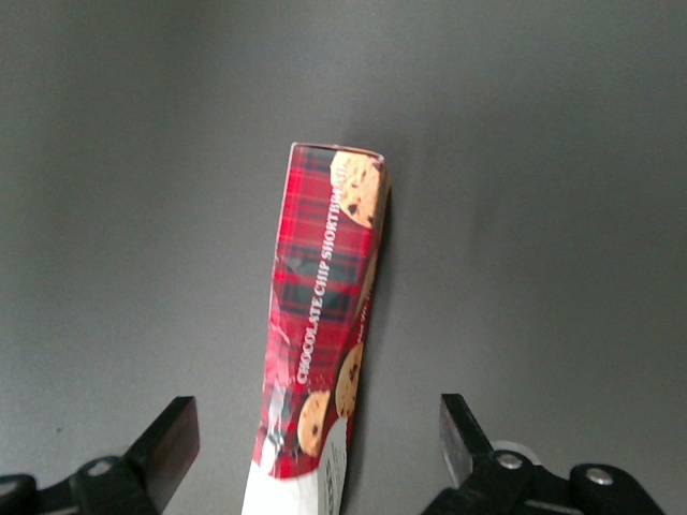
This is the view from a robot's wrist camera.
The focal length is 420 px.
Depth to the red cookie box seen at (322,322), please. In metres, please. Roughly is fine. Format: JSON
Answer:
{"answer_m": 0.18}
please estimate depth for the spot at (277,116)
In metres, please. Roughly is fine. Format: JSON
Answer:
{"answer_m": 0.26}
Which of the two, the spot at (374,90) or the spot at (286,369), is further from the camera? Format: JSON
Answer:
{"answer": "spot at (374,90)"}
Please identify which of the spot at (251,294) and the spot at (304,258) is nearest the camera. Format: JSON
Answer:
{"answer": "spot at (304,258)"}
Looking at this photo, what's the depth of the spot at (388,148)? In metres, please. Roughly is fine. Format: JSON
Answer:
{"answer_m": 0.26}
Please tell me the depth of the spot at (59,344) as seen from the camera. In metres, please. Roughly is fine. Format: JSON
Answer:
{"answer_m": 0.28}
